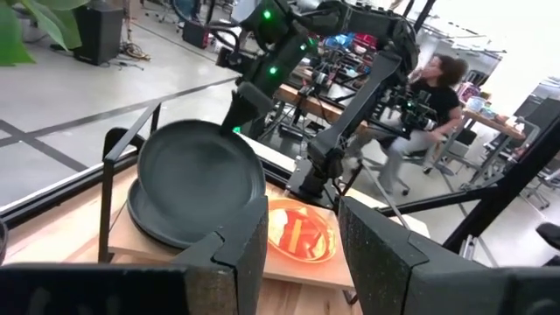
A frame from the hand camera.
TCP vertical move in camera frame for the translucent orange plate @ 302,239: Down.
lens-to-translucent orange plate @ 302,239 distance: 50cm.
